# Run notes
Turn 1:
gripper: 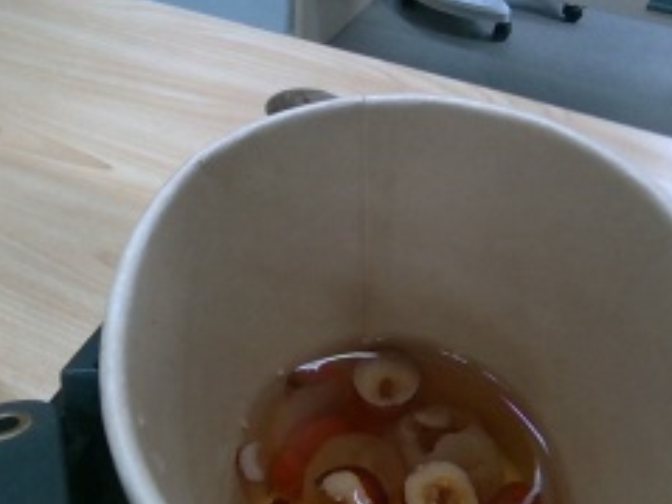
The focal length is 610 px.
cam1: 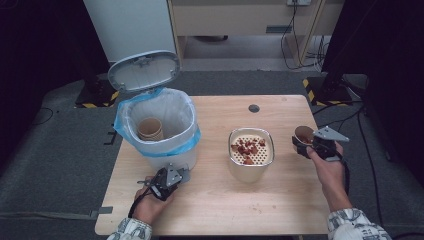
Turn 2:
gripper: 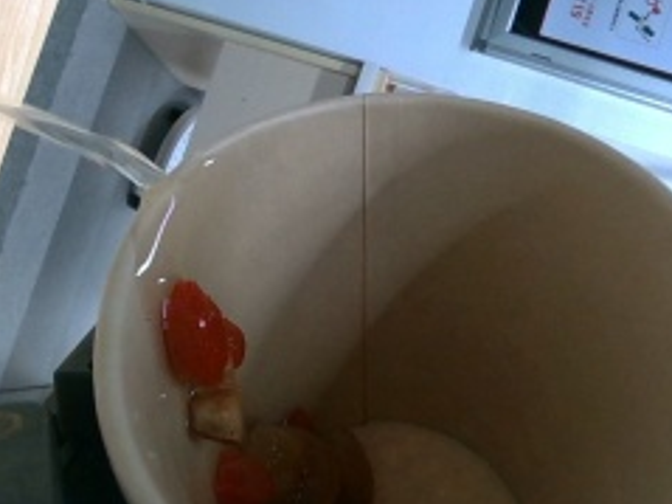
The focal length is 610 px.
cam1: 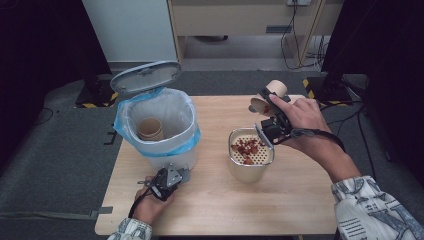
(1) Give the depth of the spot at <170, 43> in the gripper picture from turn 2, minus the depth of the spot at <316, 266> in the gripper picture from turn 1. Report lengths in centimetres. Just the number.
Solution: 160.0
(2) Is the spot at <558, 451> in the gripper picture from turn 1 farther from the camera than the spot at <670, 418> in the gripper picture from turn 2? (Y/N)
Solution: Y
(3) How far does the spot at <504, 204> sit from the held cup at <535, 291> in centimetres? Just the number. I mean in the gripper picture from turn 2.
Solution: 1.8
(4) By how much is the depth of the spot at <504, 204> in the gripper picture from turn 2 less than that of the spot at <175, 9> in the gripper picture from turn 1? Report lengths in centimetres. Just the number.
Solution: 34.5
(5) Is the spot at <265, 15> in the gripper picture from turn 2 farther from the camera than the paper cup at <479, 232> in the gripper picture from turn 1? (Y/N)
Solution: Y
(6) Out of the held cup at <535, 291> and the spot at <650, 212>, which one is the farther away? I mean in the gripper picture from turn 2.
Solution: held cup at <535, 291>
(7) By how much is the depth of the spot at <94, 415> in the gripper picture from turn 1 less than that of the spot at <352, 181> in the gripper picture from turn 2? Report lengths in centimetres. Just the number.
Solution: 3.7
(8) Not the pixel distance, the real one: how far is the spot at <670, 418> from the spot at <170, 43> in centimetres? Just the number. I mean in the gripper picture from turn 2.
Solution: 181.3
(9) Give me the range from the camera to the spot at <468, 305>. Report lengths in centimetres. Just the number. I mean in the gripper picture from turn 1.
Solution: 12.3
